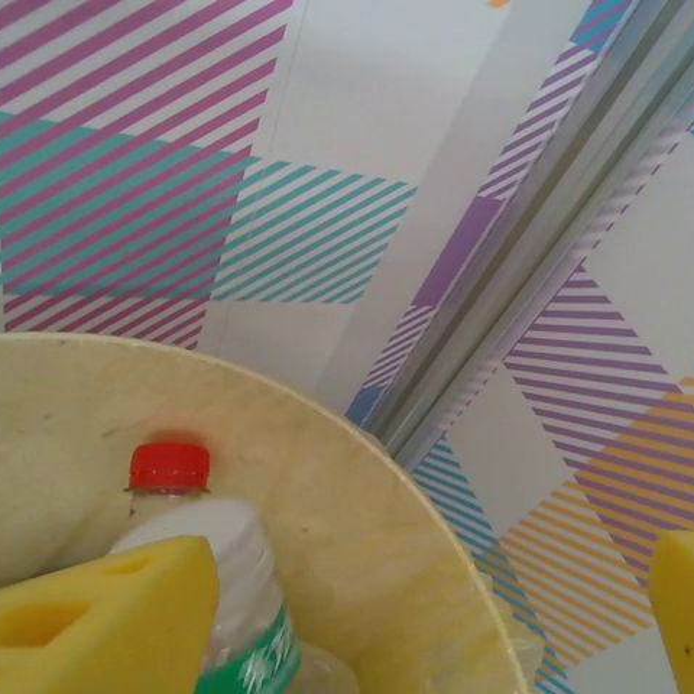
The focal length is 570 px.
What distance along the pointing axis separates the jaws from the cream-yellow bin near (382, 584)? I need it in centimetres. 10.3 cm
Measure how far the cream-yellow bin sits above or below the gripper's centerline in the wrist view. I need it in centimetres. Down: 12.3 cm
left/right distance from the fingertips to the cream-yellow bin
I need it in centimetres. Left: 1.9 cm
